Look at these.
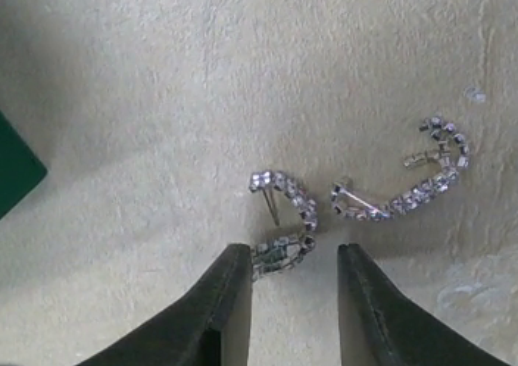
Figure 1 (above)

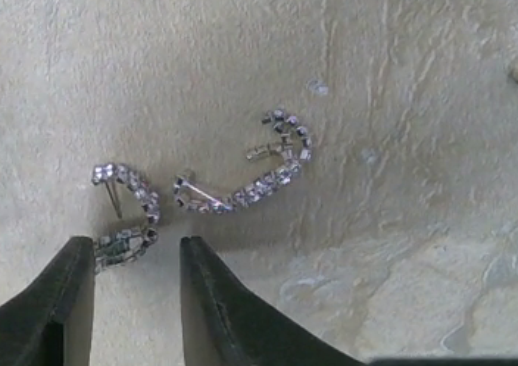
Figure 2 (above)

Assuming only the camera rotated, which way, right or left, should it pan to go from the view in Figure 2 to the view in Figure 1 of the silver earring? left
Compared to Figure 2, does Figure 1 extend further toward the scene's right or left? left
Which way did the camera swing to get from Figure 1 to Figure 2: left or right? right
